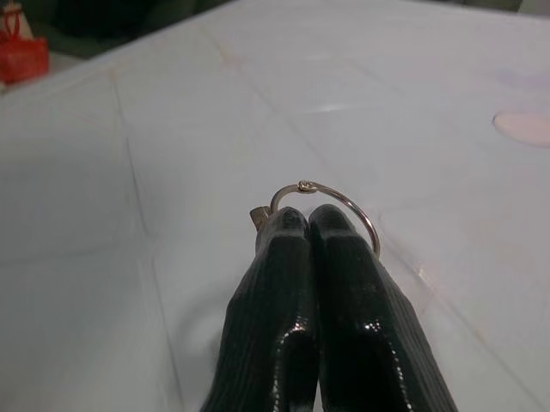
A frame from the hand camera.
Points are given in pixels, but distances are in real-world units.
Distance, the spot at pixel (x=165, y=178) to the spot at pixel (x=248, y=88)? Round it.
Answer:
5 inches
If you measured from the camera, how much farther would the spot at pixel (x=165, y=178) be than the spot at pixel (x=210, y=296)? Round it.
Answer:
2 inches
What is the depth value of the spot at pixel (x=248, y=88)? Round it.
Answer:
11 inches
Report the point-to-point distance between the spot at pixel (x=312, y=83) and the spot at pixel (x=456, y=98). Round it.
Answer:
5 inches
